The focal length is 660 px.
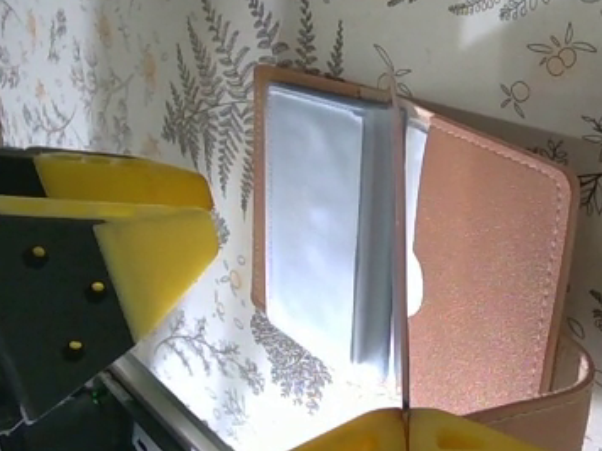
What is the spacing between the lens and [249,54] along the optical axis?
0.272m

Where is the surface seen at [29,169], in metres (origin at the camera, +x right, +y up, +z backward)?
(-0.094, 0.020, -0.245)

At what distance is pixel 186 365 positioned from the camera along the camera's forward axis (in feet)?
1.281

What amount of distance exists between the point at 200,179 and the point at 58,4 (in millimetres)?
251

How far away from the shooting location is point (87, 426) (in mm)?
470

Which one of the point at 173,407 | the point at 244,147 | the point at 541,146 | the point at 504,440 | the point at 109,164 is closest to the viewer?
the point at 504,440

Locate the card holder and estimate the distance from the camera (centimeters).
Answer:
(487, 267), 18.1 centimeters

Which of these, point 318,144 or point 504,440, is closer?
point 504,440

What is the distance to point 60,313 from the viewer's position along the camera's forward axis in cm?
18.6

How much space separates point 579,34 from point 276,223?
0.437ft

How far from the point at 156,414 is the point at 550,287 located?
34.3 cm

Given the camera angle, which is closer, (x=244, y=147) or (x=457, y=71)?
(x=457, y=71)

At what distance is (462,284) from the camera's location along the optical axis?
0.621ft

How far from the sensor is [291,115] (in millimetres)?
224

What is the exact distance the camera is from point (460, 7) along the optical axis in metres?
0.178

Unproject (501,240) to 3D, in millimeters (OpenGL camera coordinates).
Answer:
(54, -4, -175)

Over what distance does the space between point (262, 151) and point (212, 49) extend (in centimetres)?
6.9

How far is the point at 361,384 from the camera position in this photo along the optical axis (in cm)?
25.3
